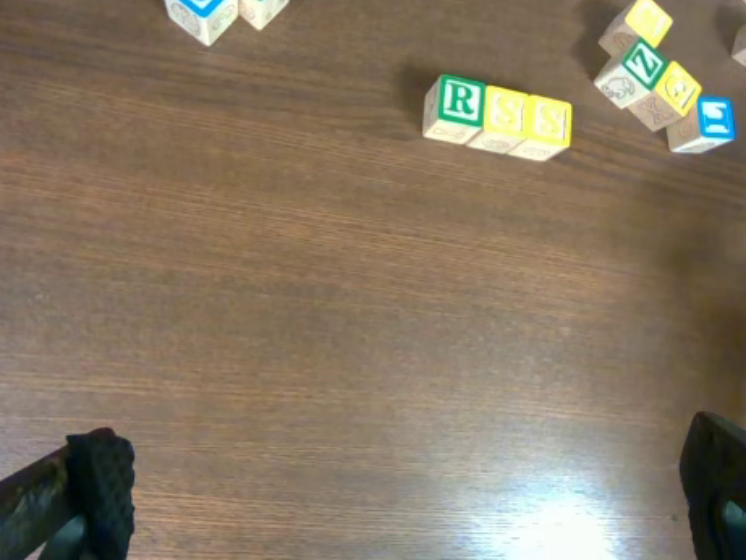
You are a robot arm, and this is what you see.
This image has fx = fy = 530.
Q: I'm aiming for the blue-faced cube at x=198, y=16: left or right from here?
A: left
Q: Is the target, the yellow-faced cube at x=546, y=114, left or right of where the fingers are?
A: right
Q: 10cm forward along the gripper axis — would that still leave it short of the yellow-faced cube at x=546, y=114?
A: yep
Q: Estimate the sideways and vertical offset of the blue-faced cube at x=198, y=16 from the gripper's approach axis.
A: left: 10.6cm, up: 7.1cm
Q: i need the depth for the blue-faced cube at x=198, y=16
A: 29.0cm
